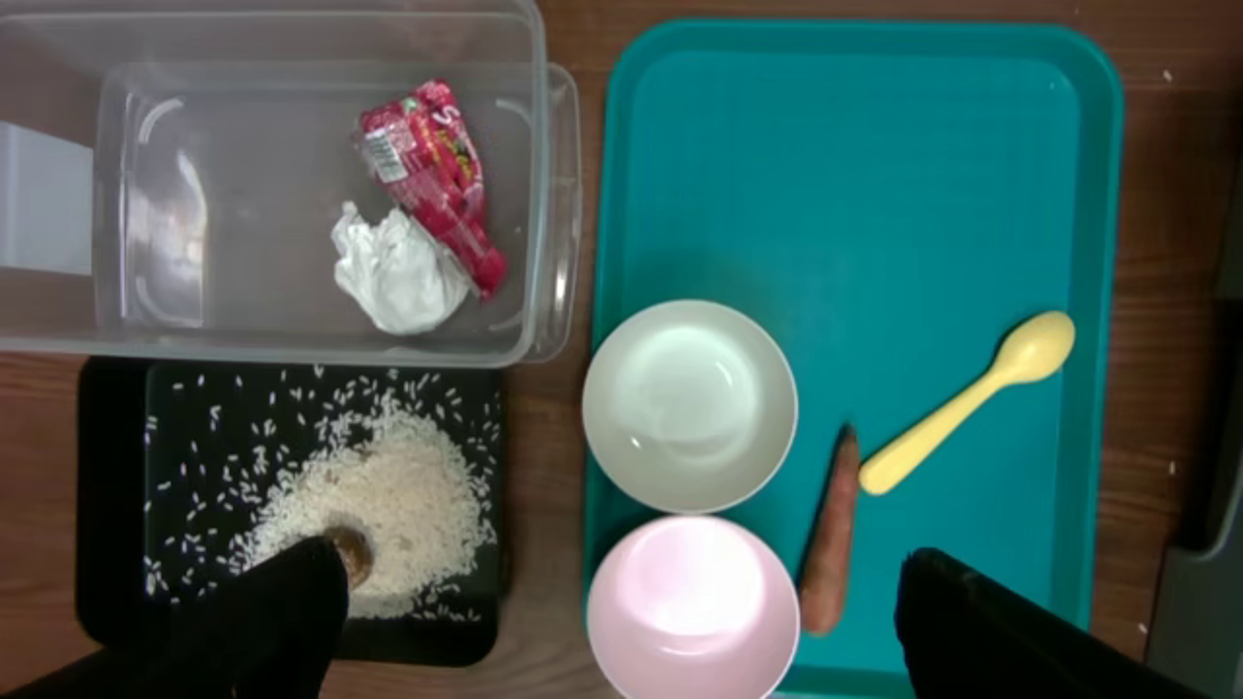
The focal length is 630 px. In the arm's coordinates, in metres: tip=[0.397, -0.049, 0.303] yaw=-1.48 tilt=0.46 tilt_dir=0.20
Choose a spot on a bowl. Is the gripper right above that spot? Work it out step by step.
Bowl: at (688, 391)
Where the gripper would land: (645, 407)
Offset right in the image ≈ 0.026 m
Offset up in the image ≈ 0.010 m
Image right, in the arm's axes = (cos(yaw), sin(yaw)) = (cos(-1.48), sin(-1.48)) = (0.091, -0.996)
Image up, in the arm's axes = (-sin(yaw), cos(yaw)) = (0.996, 0.091)
Move = offset right × image right + offset up × image up = 0.026 × (0.091, -0.996) + 0.010 × (0.996, 0.091) = (0.012, -0.025) m
New position = tip + move = (0.397, -0.049) + (0.012, -0.025) = (0.409, -0.074) m
Length of the move = √(0.012² + (-0.025)²) = 0.028 m
Lined up (within 0.02 m)? 0.028 ≥ 0.02, so no
